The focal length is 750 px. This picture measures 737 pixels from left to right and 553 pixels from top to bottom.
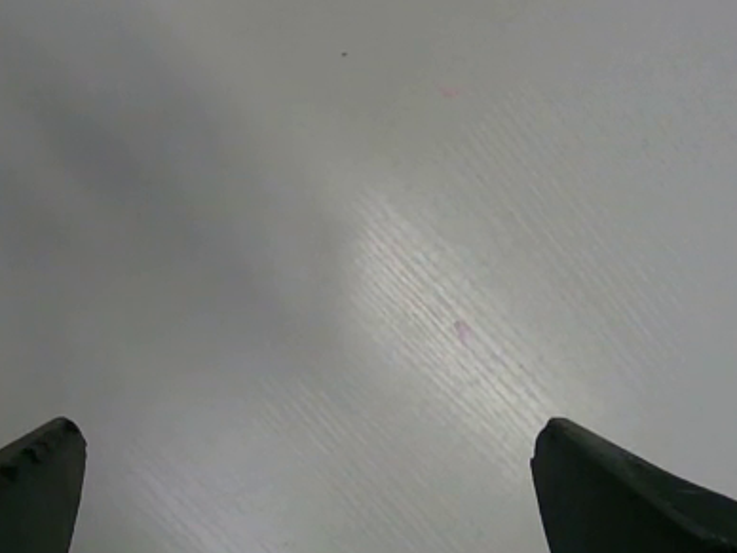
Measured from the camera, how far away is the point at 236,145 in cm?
34.2

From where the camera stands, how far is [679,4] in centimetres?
36.1

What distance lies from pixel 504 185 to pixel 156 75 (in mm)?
167

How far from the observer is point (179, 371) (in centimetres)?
34.8

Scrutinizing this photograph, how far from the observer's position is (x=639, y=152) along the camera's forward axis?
366 millimetres

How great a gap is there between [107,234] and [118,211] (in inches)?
0.47

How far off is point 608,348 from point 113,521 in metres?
0.257

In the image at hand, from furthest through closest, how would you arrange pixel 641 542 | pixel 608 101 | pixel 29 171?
pixel 608 101
pixel 29 171
pixel 641 542

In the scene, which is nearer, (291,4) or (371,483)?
(291,4)

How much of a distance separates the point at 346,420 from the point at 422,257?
87mm

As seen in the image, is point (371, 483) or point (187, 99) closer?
point (187, 99)

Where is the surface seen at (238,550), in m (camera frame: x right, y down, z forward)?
(-0.065, 0.136, 0.360)

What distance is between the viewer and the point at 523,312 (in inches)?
14.42

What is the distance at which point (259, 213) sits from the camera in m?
0.346

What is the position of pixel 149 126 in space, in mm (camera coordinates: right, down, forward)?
(-100, -68, 336)

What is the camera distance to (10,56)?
1.067 feet

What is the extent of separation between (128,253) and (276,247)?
0.225ft

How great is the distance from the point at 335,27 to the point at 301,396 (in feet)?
0.561

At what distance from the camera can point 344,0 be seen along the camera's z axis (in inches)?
13.45

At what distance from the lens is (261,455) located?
357 mm

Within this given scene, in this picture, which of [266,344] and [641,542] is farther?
[266,344]

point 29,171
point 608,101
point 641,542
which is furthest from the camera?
point 608,101

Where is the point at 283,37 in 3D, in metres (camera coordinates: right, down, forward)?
(-0.038, -0.107, 0.340)
